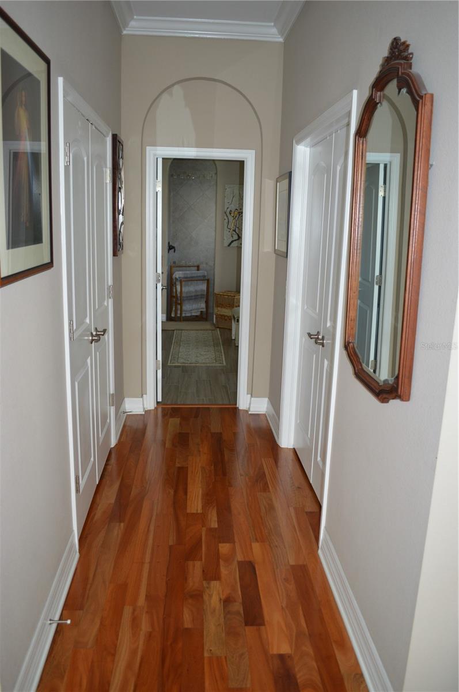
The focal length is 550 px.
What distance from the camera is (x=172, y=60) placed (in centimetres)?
415

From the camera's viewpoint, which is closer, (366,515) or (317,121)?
(366,515)

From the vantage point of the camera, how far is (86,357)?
2961mm

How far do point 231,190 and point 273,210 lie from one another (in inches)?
172

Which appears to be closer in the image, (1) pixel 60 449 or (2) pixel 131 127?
(1) pixel 60 449

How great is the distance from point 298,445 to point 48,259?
235 centimetres

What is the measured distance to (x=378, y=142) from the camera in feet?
6.56

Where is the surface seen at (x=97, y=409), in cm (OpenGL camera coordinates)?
(-80, -39, -331)

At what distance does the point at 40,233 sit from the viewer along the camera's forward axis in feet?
6.45

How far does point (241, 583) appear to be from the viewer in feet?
8.20

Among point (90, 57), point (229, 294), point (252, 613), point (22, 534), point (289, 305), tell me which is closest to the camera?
point (22, 534)

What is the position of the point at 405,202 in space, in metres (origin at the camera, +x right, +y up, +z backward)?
(0.55, 0.45, -1.72)

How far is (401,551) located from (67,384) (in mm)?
1570

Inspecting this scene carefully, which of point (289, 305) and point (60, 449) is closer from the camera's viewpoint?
point (60, 449)

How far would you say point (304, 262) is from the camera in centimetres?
370

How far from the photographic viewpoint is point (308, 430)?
3.55m

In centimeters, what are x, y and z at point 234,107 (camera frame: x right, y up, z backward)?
(4, 187, -429)

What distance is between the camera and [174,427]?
4.34 meters

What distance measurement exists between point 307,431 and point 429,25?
246 cm

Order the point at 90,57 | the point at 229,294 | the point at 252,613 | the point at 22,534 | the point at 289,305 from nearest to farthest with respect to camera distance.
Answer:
the point at 22,534, the point at 252,613, the point at 90,57, the point at 289,305, the point at 229,294

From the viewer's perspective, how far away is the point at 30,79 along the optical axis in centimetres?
180

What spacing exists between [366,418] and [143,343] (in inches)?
109

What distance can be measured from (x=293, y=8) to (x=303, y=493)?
3.11 m
